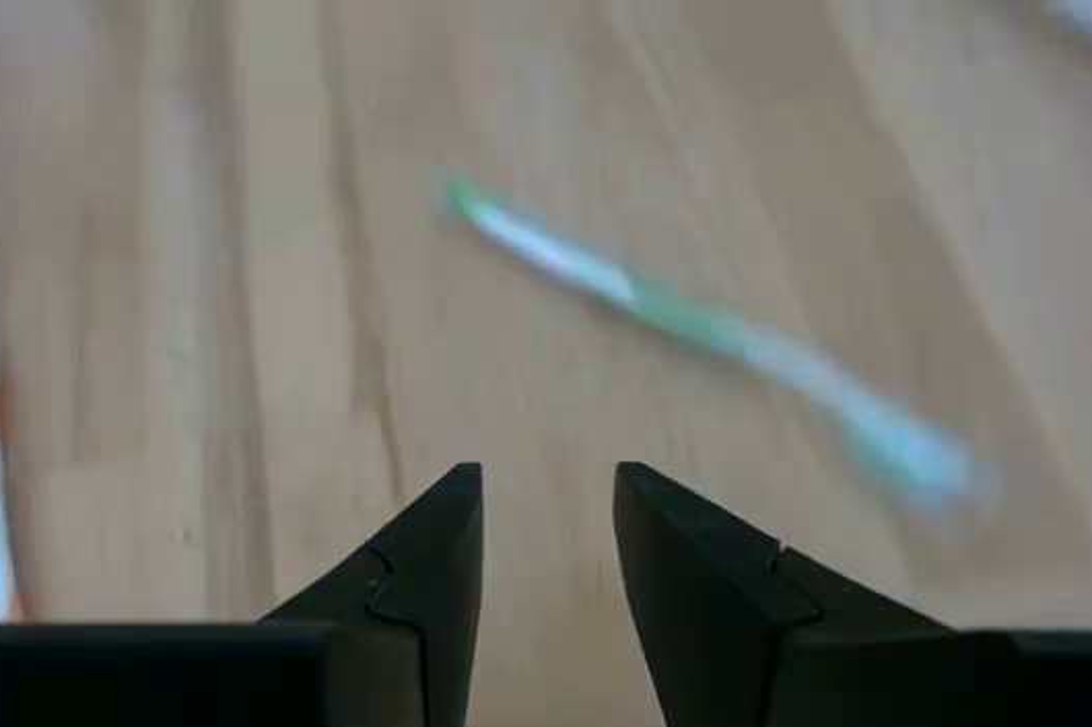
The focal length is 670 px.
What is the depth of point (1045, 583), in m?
0.175
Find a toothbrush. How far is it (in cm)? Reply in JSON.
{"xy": [913, 456], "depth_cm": 18.8}
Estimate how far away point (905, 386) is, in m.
0.197
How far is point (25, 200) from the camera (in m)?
0.290
